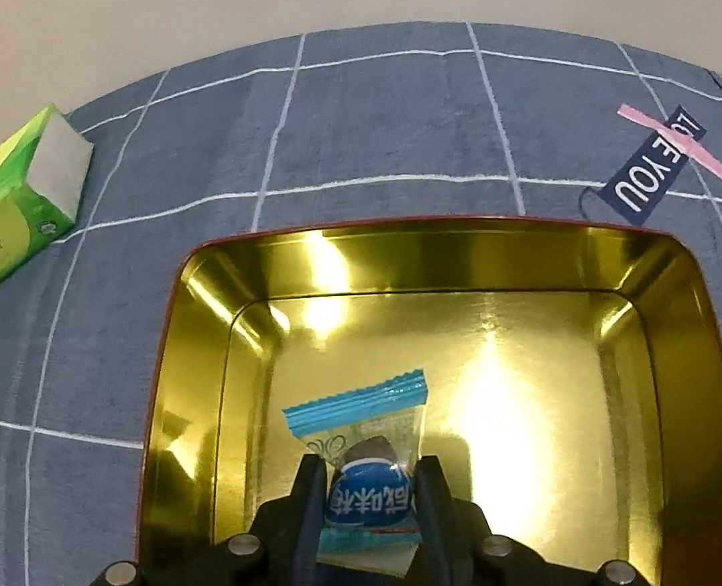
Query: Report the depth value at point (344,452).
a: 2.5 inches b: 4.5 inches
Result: b
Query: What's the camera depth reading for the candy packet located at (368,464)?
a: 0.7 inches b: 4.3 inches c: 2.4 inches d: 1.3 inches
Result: b
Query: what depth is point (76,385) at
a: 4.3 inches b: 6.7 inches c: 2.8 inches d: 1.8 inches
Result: b
